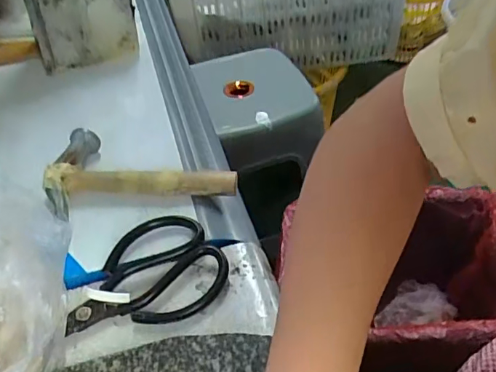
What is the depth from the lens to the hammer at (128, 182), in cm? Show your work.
Edges: (48, 200), (236, 173)
Physical span parallel to the image plane ≈ 18.6 cm
Span in the image = √((236 − 48)² + (200 − 173)²) = 190 px
Focal length ≈ 490 px
Depth = focal length × physical span ÷ span in the image = 490 × 18.6 ÷ 190 = 48.0 cm
